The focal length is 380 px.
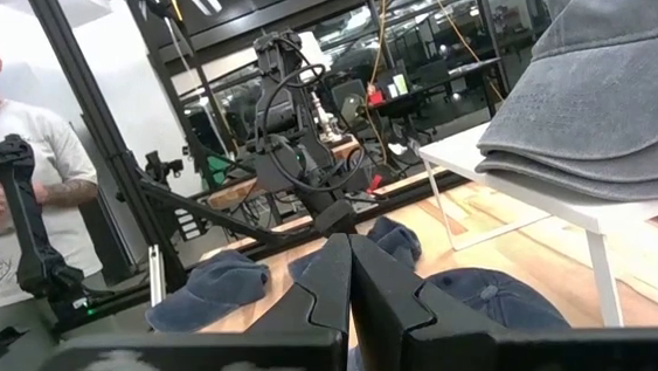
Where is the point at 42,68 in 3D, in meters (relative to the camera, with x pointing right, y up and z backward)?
(-2.044, 0.835, -2.659)

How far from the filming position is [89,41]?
275.5 cm

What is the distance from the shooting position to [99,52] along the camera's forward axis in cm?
277.4

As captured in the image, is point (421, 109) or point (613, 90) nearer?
point (613, 90)

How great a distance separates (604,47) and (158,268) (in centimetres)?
76.0

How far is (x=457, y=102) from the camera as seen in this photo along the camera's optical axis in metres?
3.797

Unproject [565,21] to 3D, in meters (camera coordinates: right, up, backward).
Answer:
(0.160, 0.111, -0.263)

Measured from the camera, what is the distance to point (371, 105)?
363.6cm

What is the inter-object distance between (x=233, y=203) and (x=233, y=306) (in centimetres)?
119.8

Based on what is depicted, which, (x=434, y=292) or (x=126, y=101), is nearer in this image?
(x=434, y=292)

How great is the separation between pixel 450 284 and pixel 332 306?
373mm

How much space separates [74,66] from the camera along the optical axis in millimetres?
680

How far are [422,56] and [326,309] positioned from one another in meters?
3.894

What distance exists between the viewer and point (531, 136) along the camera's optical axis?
0.243m

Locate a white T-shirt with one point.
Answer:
(53, 141)

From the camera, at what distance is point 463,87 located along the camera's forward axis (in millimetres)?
3773

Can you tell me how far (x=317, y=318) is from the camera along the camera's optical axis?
0.061 m

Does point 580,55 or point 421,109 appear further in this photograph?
point 421,109
